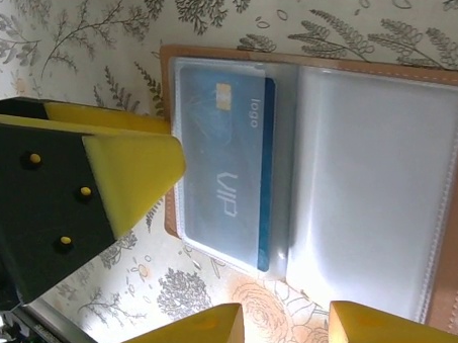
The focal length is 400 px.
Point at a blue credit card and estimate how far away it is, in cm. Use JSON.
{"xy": [225, 109], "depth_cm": 16.8}
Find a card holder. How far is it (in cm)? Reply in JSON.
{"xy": [392, 153], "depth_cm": 13.6}
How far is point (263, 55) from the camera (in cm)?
16.6
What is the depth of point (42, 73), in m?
0.276
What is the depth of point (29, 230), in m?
0.120
